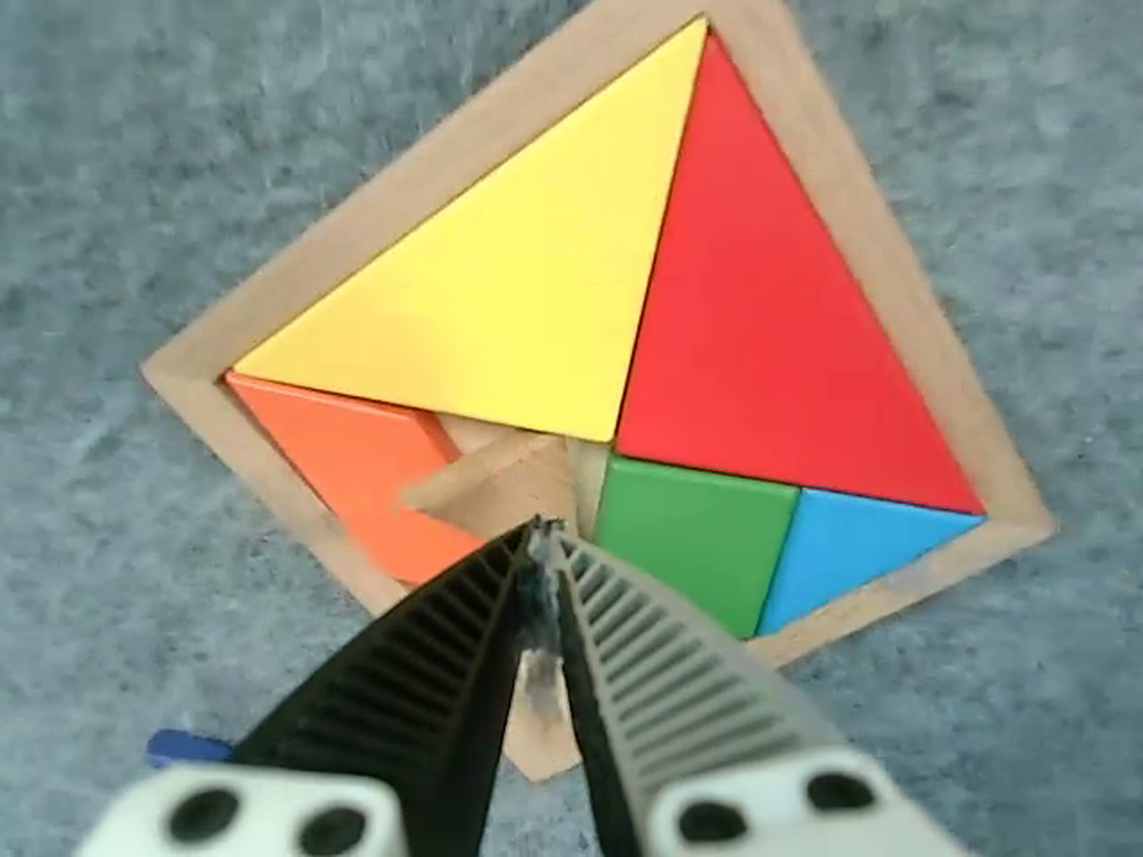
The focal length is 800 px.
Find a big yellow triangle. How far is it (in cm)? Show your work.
Location: (520, 268)
Endpoints: (466, 191), (620, 397)
Span in the image = √((620 - 466)² + (397 - 191)²) = 257 px
Real span ≈ 4.3 cm
Depth = focal length × real span / span in the image = 800 × 4.3 / 257 = 13.4 cm
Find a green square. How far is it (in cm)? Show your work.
Location: (697, 538)
Endpoints: (596, 523), (778, 564)
Span in the image = √((778 - 596)² + (564 - 523)²) = 187 px
Real span ≈ 3.6 cm
Depth = focal length × real span / span in the image = 800 × 3.6 / 187 = 15.4 cm
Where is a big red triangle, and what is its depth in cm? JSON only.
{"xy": [768, 341], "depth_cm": 13.5}
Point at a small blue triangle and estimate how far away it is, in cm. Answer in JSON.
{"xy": [858, 545], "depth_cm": 15.1}
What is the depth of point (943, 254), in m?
0.14
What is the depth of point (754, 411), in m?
0.14
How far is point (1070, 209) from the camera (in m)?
0.13
